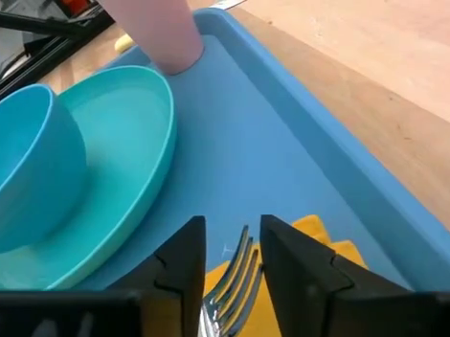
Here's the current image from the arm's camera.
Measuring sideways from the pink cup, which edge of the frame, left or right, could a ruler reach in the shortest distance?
left
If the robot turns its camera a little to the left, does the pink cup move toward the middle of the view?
yes
